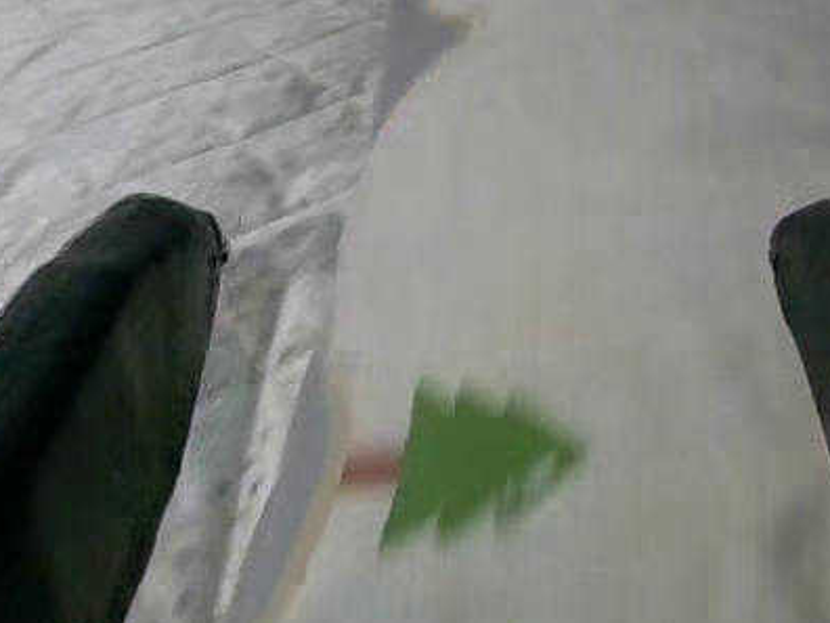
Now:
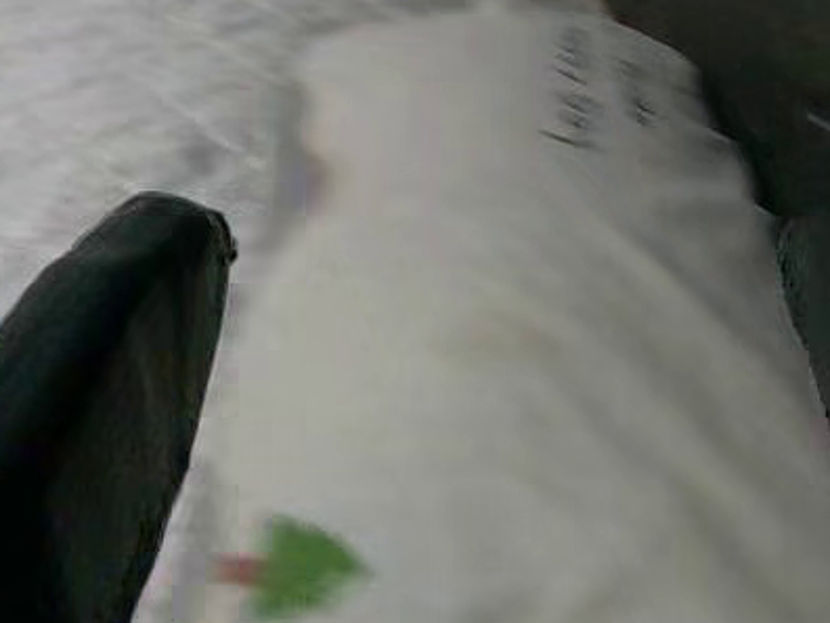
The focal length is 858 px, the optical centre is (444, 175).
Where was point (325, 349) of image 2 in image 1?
[481, 167]
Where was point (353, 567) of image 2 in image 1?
[550, 445]
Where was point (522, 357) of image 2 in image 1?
[786, 156]
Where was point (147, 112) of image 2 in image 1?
[240, 60]
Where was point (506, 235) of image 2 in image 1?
[719, 45]
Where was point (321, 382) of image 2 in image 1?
[479, 206]
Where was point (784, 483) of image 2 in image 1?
out of view
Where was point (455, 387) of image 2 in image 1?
[683, 206]
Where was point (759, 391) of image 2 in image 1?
out of view
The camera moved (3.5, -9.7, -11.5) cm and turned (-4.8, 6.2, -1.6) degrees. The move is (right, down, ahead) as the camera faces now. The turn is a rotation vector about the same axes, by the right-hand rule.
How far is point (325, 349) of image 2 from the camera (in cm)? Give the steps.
In image 1: (481, 167)
Lens distortion: small
With the camera's turn undone = (481, 167) rotated by (4.8, -6.2, 1.6) degrees = (389, 95)
Disparity in y = 95 - 349 = -254 px
Pixels from centre = 95 - 175 = -80 px
Depth = (focal length * move down - pixels from centre * move ahead) / disparity = (858 * (-9.7) - (-80) * (-11.5)) / (-254) = (-8322.6 - 920) / (-254) = -9242.6 / (-254) = 36.4 cm
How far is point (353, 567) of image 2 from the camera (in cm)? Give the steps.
In image 1: (550, 445)
Lens distortion: small
With the camera's turn undone = (550, 445) rotated by (4.8, -6.2, 1.6) degrees = (449, 368)
Disparity in y = 368 - 567 = -199 px
Pixels from centre = 368 - 175 = 193 px
Depth = (focal length * move down - pixels from centre * move ahead) / disparity = (858 * (-9.7) - 193 * (-11.5)) / (-199) = (-8322.6 - (-2219.5)) / (-199) = -6103.1 / (-199) = 30.7 cm
